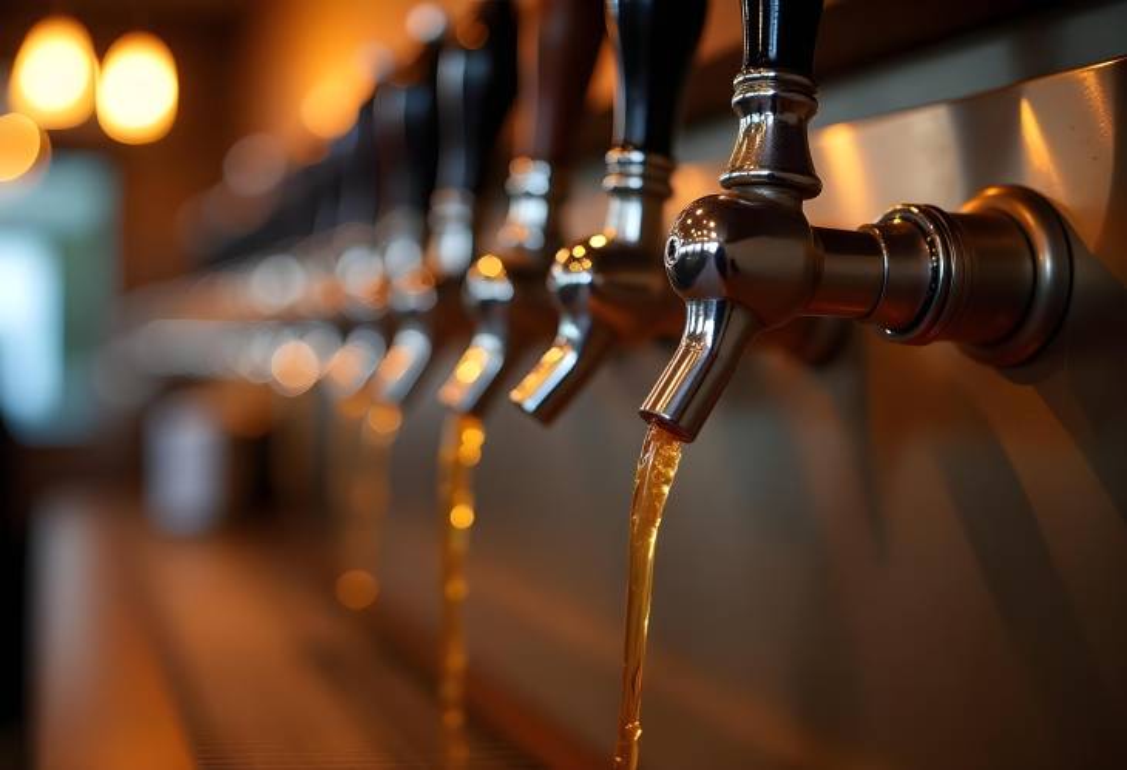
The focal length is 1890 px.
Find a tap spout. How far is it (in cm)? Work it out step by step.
Pixel: (605, 286)
Opposite edges: (547, 422), (661, 156)
Span in pixels = √((661 - 547)² + (422 - 156)²) = 289 px
Actual span ≈ 9.6 cm
Depth = focal length × actual span / span in pixels = 1890 × 9.6 / 289 = 62.8 cm
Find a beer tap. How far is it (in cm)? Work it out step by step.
Pixel: (406, 206)
Opposite edges: (397, 403), (419, 8)
Span in pixels = √((419 - 397)² + (403 - 8)²) = 396 px
Actual span ≈ 18.2 cm
Depth = focal length × actual span / span in pixels = 1890 × 18.2 / 396 = 86.9 cm
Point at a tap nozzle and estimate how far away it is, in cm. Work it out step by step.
Pixel: (857, 280)
Opposite edges: (687, 304), (1070, 255)
Span in pixels = √((1070 - 687)² + (304 - 255)²) = 386 px
Actual span ≈ 11.4 cm
Depth = focal length × actual span / span in pixels = 1890 × 11.4 / 386 = 55.8 cm
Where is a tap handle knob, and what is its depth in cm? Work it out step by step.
Pixel: (409, 130)
Opposite edges: (400, 207), (431, 33)
Span in pixels = √((431 - 400)² + (207 - 33)²) = 177 px
Actual span ≈ 8.2 cm
Depth = focal length × actual span / span in pixels = 1890 × 8.2 / 177 = 87.6 cm
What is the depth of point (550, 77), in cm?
69.8
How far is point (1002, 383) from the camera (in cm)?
60.9
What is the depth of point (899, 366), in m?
0.65
